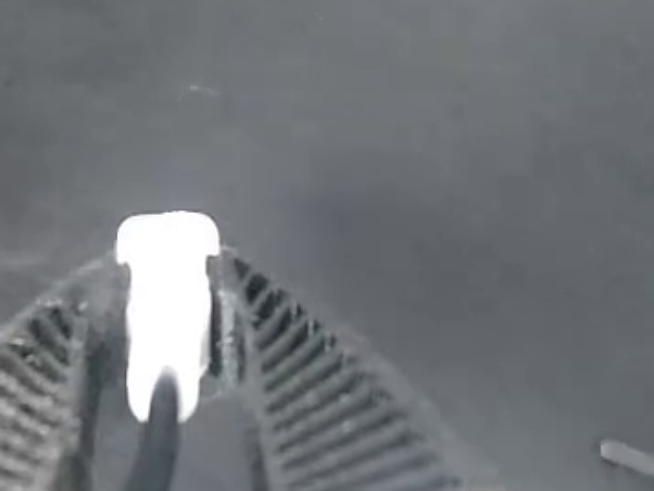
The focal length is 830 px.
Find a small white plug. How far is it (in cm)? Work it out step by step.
Location: (167, 246)
Edge pixels: (127, 316), (209, 316)
Span in the image = 209 - 127 = 82 px
Physical span ≈ 1.2 cm
Distance from the camera = focal length * physical span / span in the image = 830 * 1.2 / 82 = 12.1 cm
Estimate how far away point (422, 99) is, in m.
0.208
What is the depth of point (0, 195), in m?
0.195
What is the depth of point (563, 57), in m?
0.213
